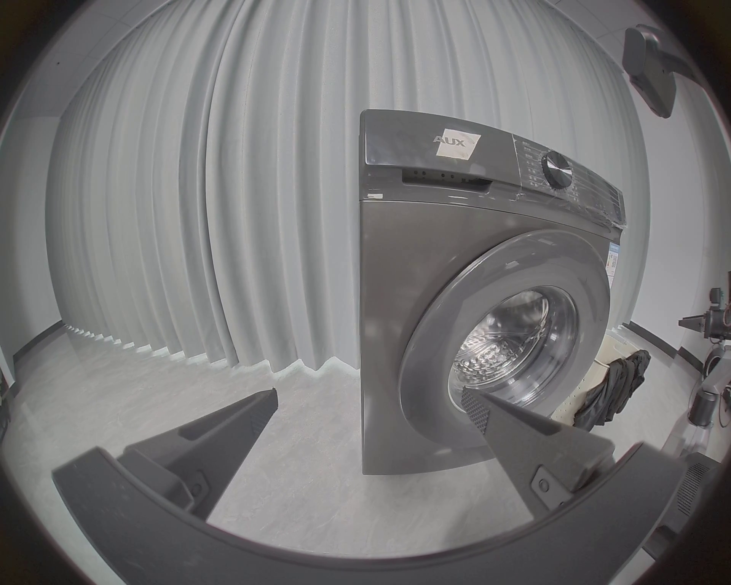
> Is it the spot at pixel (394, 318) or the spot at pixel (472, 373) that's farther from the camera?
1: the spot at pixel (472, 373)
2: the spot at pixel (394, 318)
1: the spot at pixel (472, 373)
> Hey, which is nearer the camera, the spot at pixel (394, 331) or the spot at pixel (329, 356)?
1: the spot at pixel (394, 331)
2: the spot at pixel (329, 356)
1: the spot at pixel (394, 331)
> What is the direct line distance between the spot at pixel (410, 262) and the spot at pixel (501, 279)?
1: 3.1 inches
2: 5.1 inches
2: 5.1 inches
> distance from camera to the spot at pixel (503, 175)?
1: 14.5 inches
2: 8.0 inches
2: 8.0 inches
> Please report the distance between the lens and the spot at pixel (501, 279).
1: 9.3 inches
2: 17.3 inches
1: 9.3 inches
